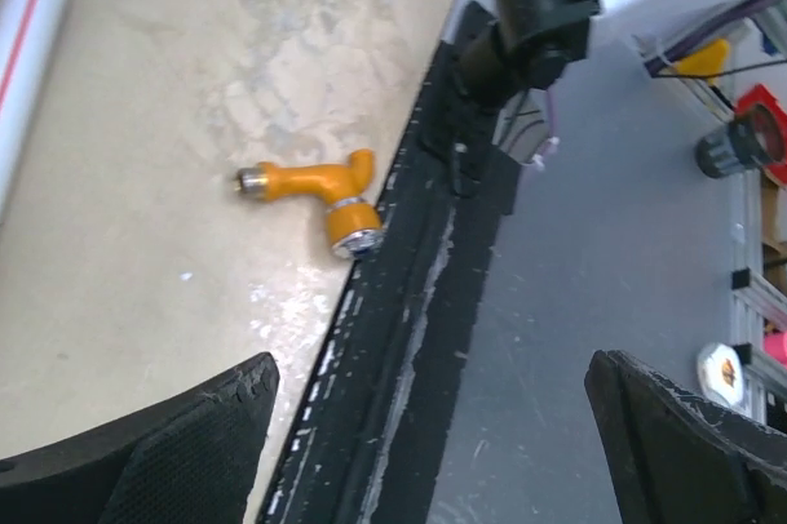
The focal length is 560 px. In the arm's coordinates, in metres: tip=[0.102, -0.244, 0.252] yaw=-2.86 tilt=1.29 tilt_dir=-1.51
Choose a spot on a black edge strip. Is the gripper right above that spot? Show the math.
Black edge strip: at (409, 292)
Going straight down, the gripper lands at: (215, 433)
Gap right in the image: about 0.123 m
Gap up in the image: about 0.113 m
Image right, in the arm's axes = (cos(yaw), sin(yaw)) = (cos(-2.86), sin(-2.86)) = (-0.961, -0.278)
Image up, in the arm's axes = (-sin(yaw), cos(yaw)) = (0.278, -0.961)
Move = gap right * image right + gap up * image up = 0.123 * (-0.961, -0.278) + 0.113 * (0.278, -0.961) = (-0.087, -0.143) m
Goal = tip + move = (0.102, -0.244) + (-0.087, -0.143) = (0.015, -0.387) m
Distance to move = sqrt((-0.087)^2 + (-0.143)^2) = 0.167 m
Lined up (within 0.02 m)? 0.167 >= 0.02, so no
